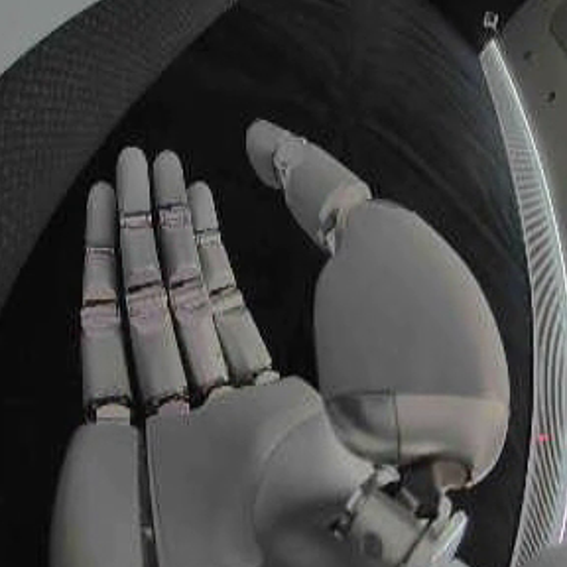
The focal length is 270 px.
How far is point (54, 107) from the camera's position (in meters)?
0.140

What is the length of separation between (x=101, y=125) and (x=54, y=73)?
0.315 ft

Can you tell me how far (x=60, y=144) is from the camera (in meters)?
0.167

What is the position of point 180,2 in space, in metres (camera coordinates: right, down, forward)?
(-0.125, -0.261, 0.225)

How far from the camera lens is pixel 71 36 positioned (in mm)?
119

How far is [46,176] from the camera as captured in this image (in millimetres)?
167

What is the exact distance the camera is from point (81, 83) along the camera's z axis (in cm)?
15.7

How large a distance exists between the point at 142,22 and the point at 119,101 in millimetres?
74

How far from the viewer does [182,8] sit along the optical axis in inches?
9.30

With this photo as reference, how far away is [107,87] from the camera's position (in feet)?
0.636

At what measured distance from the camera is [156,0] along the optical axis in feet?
0.609

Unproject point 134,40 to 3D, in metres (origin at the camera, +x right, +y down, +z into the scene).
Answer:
(-0.152, -0.190, 0.193)

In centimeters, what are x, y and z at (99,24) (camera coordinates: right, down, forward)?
(-15.0, -15.9, 13.7)

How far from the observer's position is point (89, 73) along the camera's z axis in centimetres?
16.0
